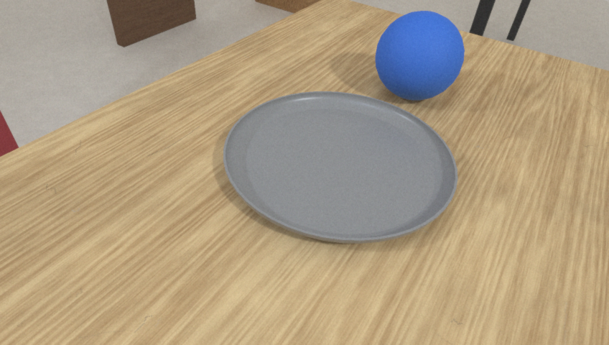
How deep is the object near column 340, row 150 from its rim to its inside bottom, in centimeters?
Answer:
0.9
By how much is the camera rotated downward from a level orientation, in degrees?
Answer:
41
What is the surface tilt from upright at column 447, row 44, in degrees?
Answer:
40
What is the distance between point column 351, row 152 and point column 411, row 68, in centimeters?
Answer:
7.8
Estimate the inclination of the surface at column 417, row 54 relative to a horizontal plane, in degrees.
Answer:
64
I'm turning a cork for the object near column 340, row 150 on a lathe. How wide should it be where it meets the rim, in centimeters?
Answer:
14.3
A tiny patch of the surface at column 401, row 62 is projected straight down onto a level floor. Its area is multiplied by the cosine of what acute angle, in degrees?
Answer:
77
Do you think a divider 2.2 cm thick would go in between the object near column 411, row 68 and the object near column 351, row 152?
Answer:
no
